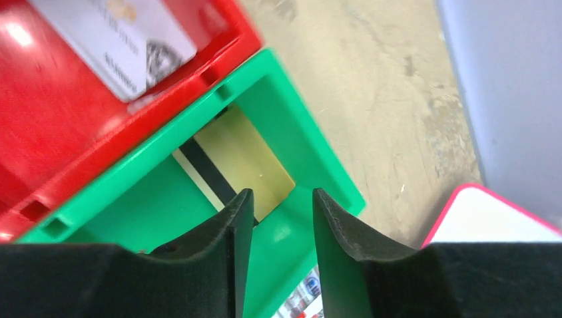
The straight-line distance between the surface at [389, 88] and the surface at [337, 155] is 3.7 inches.
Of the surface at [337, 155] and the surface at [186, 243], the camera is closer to the surface at [186, 243].
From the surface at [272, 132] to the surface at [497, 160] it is 15.1 inches.
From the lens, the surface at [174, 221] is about 8.3 inches away.
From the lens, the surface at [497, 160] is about 16.2 inches away.
